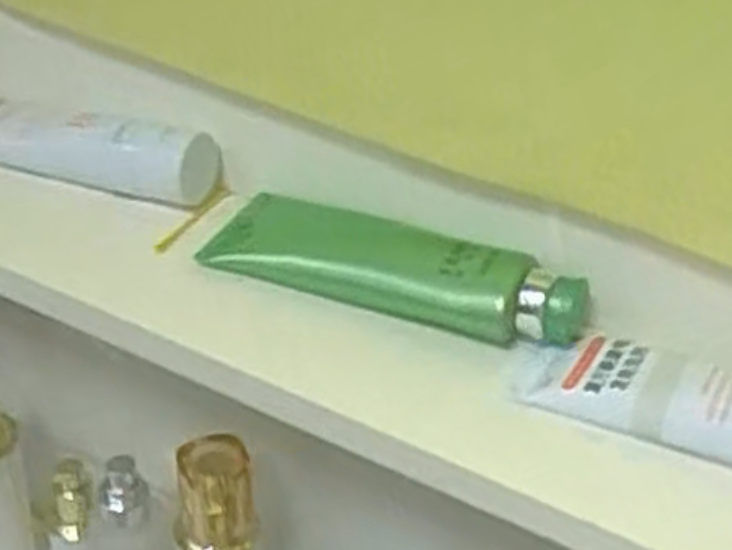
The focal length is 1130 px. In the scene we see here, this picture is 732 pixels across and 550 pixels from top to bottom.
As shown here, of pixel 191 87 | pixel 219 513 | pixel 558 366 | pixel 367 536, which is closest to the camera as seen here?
pixel 558 366

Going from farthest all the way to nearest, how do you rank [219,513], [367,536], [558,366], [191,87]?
[367,536]
[219,513]
[191,87]
[558,366]

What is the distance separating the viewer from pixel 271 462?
2.043ft

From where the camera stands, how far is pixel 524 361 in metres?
0.43

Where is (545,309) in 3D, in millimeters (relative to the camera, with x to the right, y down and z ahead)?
(68, 13, 431)

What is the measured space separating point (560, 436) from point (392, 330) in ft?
0.26

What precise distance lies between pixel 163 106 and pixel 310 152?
0.07 meters

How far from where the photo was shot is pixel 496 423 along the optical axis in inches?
16.31

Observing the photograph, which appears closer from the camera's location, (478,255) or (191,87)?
(478,255)

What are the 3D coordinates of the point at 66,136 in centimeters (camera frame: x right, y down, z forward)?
(-13.5, -6.2, 50.8)

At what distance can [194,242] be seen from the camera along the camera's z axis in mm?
473

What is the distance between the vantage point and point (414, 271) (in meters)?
0.45

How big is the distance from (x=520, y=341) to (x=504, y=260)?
0.03m

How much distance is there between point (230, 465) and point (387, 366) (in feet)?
0.53

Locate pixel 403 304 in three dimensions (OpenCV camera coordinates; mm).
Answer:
(15, 12, 444)

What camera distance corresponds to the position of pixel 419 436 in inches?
16.39

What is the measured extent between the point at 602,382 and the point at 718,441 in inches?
1.84

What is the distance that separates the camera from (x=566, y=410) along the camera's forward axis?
1.344ft

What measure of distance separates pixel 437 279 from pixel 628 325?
0.279ft

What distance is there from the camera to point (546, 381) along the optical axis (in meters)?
0.42

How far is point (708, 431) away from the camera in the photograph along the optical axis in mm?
390

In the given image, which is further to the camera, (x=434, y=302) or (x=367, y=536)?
(x=367, y=536)
